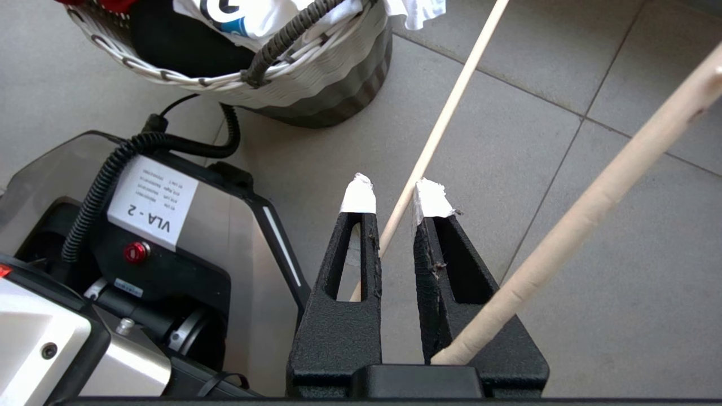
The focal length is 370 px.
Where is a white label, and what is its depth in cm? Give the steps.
Location: (153, 202)
Opposite edges: (138, 234), (168, 167)
Size in the image = √((168 − 138)² + (234 − 167)²) = 73 px
Actual size ≈ 9.6 cm
Distance = focal length × actual size ÷ size in the image = 370 × 9.6 ÷ 73 = 48.7 cm
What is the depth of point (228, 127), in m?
0.705
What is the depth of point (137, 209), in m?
0.463
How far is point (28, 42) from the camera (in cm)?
74.6
